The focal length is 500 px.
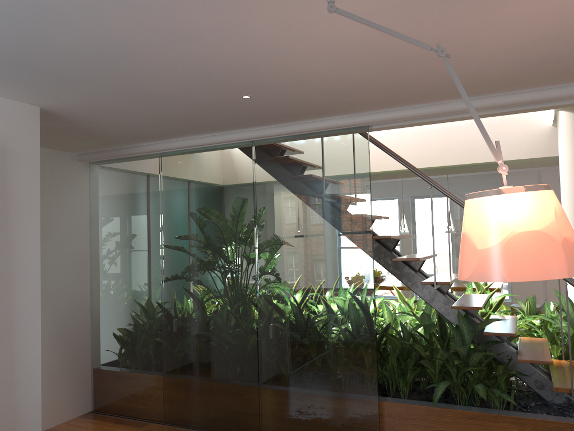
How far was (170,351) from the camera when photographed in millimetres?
4127

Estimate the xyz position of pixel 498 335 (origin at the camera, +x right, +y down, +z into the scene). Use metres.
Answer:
(1.40, 0.79, 3.28)

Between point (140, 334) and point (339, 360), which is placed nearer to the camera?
point (339, 360)

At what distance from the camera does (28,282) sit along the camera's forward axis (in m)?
2.87

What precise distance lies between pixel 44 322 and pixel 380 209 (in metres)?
3.73

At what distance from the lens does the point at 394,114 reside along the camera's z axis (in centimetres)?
327

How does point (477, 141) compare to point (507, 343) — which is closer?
point (507, 343)

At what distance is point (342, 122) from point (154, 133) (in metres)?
1.45

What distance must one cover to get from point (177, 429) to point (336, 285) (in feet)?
6.01

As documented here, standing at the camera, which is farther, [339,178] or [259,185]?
[259,185]

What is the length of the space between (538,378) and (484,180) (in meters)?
2.55

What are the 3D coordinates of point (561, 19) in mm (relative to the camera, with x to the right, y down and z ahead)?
(1090, -777, 1971)

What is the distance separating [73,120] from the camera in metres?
3.33

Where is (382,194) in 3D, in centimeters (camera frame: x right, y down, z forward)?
(114, -25, 591)

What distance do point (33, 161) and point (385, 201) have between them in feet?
13.1

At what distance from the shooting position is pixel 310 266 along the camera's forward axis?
3.61 metres

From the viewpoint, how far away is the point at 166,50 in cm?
217

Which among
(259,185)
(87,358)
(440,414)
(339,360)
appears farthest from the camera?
(87,358)

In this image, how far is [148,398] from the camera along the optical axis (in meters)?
4.25

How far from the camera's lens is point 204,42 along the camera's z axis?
6.88 feet

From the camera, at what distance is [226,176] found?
12.9ft

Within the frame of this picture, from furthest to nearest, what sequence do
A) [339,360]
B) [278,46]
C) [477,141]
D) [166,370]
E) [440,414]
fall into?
[477,141], [166,370], [339,360], [440,414], [278,46]

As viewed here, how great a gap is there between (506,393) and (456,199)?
1.29 metres
